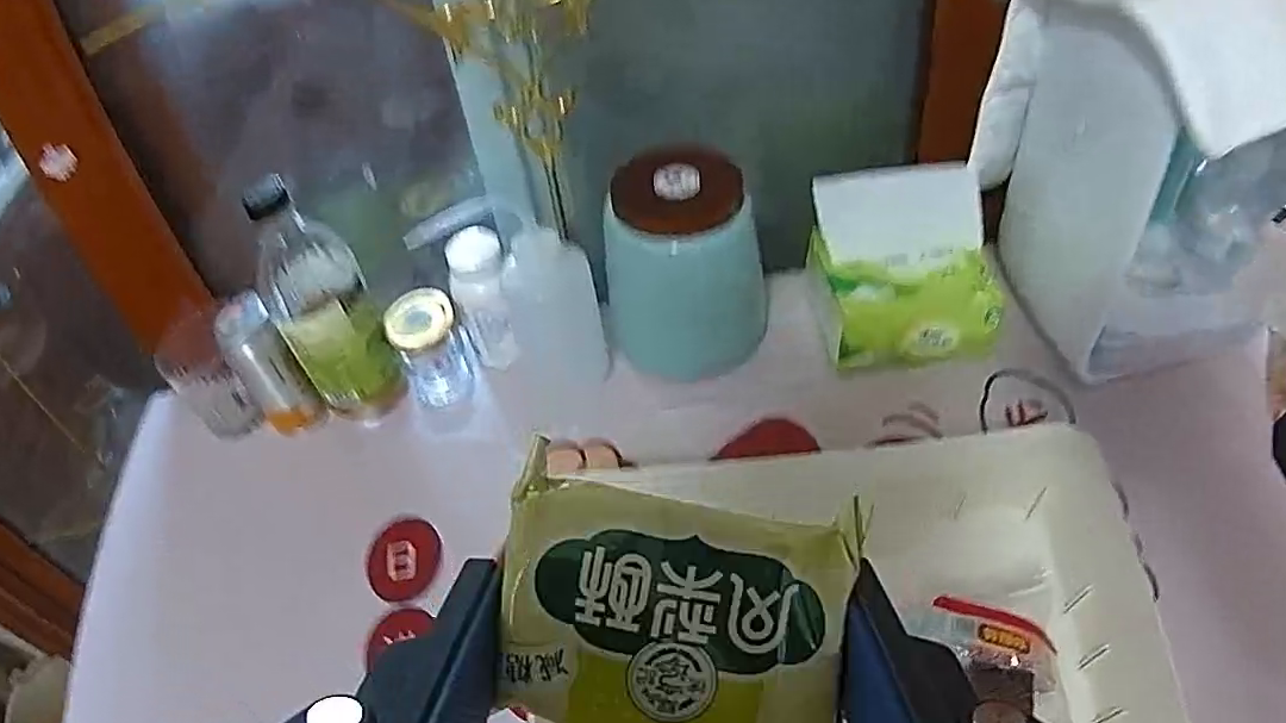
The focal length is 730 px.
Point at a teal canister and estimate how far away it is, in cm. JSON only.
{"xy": [684, 275], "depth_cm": 45.0}
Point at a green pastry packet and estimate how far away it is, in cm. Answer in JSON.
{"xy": [678, 615], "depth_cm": 10.3}
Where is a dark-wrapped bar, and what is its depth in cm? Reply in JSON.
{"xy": [1000, 658], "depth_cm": 32.5}
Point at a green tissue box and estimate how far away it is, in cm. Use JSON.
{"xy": [905, 275], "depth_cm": 47.4}
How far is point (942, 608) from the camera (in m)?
0.35
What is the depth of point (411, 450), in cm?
50.6
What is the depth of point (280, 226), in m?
0.41
